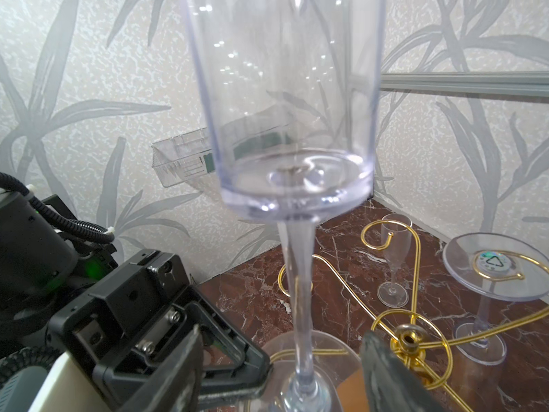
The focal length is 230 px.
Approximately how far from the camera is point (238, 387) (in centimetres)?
12.0

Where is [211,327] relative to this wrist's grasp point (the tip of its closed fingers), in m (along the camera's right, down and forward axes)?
(-0.041, 0.022, 0.055)

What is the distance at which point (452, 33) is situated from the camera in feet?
1.598

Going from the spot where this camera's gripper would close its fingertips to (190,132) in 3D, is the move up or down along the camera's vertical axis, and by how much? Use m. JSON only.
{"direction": "up", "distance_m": 0.232}

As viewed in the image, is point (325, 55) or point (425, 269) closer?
point (325, 55)

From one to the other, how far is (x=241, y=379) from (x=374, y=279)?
0.564m

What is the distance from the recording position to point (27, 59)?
464 millimetres

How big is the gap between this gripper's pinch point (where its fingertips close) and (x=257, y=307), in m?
0.568

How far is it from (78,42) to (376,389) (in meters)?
0.694

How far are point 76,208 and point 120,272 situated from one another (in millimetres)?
606

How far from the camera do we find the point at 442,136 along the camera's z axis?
585 mm

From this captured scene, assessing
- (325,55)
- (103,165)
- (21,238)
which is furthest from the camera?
(103,165)

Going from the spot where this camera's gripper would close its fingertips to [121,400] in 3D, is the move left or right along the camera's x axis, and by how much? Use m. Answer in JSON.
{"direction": "left", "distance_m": 0.083}

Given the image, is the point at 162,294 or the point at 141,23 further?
the point at 141,23

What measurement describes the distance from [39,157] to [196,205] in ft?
1.163

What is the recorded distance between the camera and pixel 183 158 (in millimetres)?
634

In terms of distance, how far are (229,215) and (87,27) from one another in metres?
0.517

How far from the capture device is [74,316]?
124mm

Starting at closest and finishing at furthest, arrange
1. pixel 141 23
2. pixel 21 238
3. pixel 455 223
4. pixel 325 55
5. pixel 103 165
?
pixel 325 55 → pixel 21 238 → pixel 141 23 → pixel 103 165 → pixel 455 223

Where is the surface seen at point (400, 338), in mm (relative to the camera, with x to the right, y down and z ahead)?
(100, 98, 180)

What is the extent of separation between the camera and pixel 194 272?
0.800 m

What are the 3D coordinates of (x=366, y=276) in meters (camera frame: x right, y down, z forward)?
(0.248, 0.176, 0.614)

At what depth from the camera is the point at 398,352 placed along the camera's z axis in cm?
18.1

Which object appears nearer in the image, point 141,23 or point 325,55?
point 325,55

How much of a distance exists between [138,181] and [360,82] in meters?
0.670

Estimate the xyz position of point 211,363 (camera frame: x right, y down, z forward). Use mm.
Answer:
(-78, 183, 288)

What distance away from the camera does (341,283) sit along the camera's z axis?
61.4 centimetres
